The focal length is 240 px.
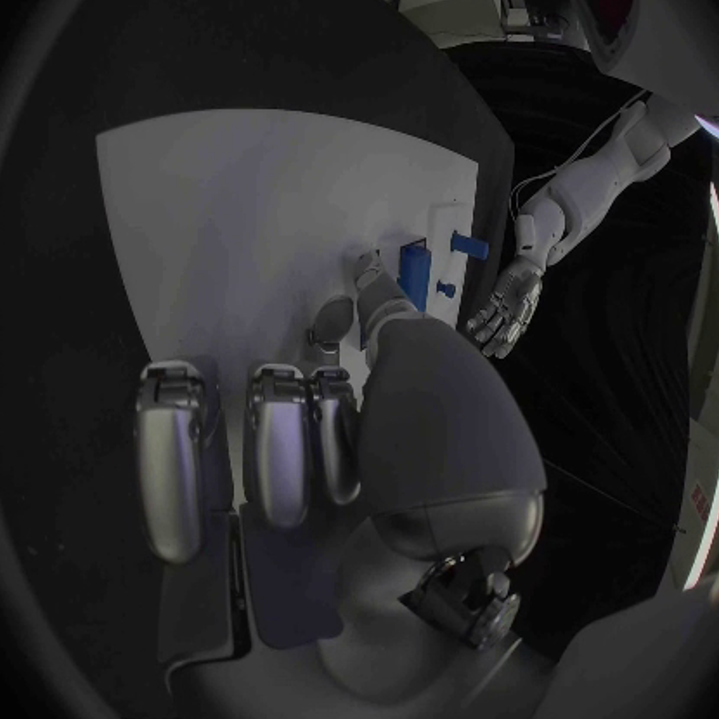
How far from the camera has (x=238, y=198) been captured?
86 mm

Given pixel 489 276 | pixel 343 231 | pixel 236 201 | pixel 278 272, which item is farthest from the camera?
pixel 489 276

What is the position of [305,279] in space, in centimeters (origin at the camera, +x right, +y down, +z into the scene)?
(-3.1, -3.7, 12.9)

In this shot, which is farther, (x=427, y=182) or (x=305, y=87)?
(x=427, y=182)

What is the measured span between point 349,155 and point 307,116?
0.03 m

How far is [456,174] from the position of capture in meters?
0.23

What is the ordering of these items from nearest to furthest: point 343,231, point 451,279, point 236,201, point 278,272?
point 236,201
point 278,272
point 343,231
point 451,279

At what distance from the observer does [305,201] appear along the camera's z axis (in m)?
0.11

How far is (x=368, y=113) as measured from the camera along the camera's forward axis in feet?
0.39

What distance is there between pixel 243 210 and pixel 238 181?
11 mm

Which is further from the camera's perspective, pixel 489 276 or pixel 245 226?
pixel 489 276

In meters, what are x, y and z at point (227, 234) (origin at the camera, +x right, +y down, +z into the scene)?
(-0.059, -0.044, 0.088)

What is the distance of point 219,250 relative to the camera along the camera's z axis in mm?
88

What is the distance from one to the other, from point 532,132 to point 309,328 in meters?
1.54

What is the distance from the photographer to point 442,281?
26.9cm

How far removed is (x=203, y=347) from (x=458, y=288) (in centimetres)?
33.7

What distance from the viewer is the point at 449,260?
0.27 metres

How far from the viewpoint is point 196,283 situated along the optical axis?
0.277 feet

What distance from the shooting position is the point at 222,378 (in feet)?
0.35

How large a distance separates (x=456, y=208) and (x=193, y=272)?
27.7 centimetres

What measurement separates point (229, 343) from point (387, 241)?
0.422ft

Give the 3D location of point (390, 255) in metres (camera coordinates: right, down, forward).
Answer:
(0.022, -0.059, 0.159)
